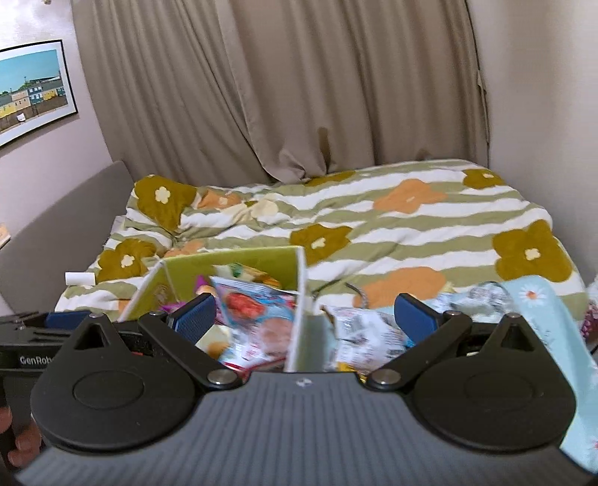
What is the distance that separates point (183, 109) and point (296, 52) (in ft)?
2.19

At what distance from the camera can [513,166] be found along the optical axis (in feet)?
3.32

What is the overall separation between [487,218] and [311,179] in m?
0.85

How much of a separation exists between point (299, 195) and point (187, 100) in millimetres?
805

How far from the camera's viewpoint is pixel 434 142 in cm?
128.9

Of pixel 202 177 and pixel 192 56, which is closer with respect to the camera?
pixel 192 56

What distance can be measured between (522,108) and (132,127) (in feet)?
6.53

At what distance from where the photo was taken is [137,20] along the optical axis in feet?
3.15

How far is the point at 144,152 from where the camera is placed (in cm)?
141.2

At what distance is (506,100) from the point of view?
91.3cm

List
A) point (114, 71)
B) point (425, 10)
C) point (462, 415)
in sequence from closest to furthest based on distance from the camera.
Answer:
point (462, 415) < point (425, 10) < point (114, 71)

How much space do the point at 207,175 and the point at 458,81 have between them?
58.25 inches

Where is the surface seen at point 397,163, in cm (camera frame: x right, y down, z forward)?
(48.0, -34.2, 132.6)

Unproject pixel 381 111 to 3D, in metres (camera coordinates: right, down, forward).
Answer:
(0.400, -0.611, 1.283)

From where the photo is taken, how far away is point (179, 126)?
134.8cm

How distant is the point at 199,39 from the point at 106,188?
0.93 metres

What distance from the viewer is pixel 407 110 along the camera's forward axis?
48.85 inches

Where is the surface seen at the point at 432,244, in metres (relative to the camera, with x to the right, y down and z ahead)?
(0.392, 0.040, 0.778)

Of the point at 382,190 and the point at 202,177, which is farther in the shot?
the point at 202,177

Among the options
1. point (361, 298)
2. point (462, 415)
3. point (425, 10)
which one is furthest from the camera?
point (425, 10)

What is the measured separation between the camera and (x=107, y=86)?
1.16 metres

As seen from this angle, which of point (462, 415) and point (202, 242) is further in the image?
point (202, 242)

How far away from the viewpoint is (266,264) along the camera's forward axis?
0.41 metres
